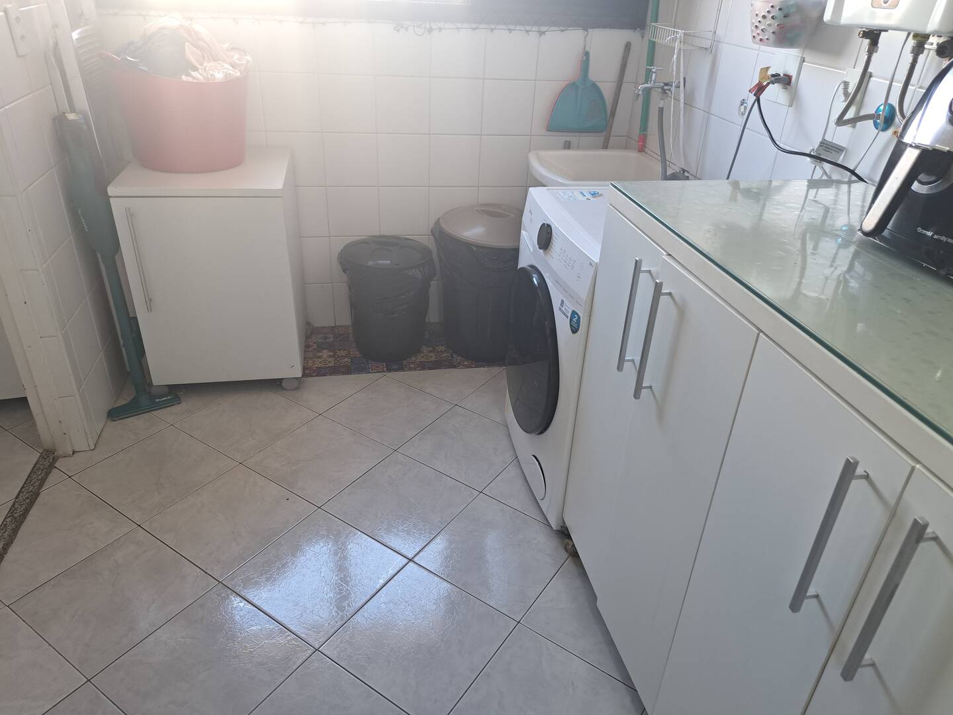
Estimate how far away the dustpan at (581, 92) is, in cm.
256.4
